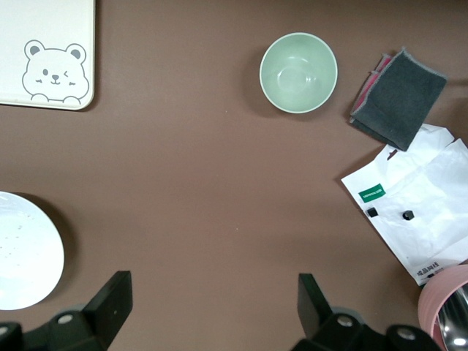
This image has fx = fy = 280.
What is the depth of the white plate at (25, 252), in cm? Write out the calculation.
Physical size ≈ 19.3 cm
Opposite edges: (32, 202), (32, 305)
Size in the image = 305 - 202 = 103 px
Distance from the camera = focal length × physical size / size in the image = 280 × 19.3 / 103 = 52.5 cm
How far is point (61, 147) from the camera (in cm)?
50.9
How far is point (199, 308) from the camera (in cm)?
55.6
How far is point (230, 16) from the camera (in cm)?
47.5
